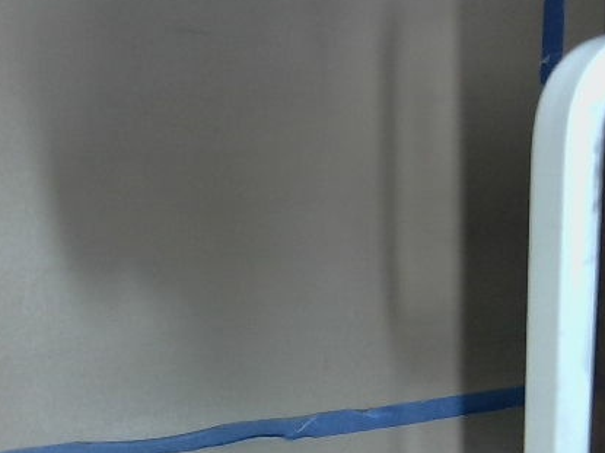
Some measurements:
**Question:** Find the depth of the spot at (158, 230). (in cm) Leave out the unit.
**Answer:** 25.4

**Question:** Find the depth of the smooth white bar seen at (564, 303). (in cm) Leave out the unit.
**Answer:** 11.7

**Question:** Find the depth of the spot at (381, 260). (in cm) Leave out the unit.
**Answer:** 27.5

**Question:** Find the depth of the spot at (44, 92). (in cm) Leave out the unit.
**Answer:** 23.9

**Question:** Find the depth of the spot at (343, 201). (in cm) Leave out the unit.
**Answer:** 26.8

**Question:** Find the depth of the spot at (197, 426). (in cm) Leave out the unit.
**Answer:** 26.9

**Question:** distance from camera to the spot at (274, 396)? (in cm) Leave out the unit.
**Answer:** 27.4

